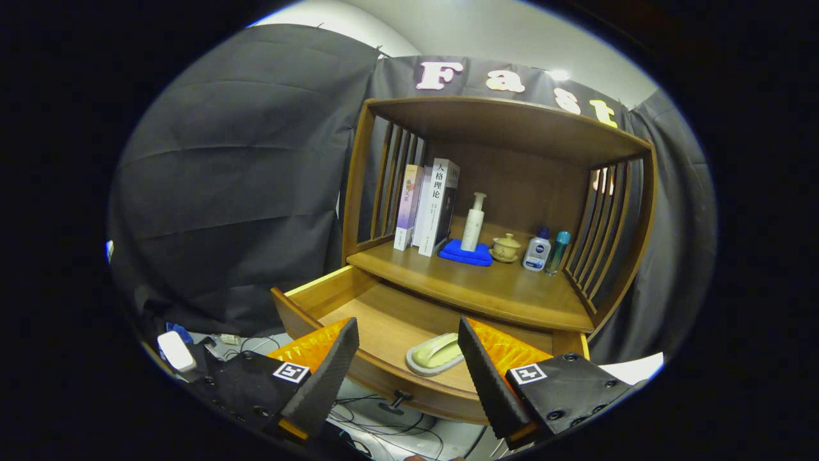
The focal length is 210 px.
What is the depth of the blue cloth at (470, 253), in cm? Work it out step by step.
Actual size ≈ 12.0 cm
Edges: (443, 248), (491, 257)
Size in the image = √((491 − 443)² + (257 − 248)²) = 49 px
Depth = focal length × actual size ÷ size in the image = 210 × 12.0 ÷ 49 = 51.4 cm
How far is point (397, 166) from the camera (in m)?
0.50
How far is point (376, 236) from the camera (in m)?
0.52
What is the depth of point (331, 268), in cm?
102.7
